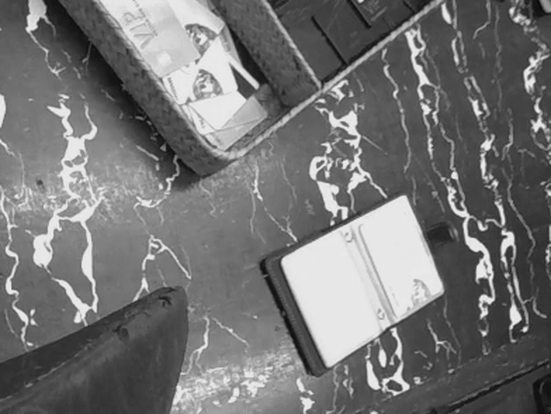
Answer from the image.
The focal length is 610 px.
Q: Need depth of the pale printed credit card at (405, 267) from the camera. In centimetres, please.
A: 52.6
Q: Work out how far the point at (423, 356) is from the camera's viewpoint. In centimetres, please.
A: 53.2
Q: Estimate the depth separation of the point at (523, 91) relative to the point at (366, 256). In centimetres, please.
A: 11.6
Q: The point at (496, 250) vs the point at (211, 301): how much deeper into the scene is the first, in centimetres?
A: 11.9
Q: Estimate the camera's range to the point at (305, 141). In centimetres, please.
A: 51.4
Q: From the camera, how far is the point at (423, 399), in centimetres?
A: 53.1
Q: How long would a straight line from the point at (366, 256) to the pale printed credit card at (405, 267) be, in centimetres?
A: 4.1
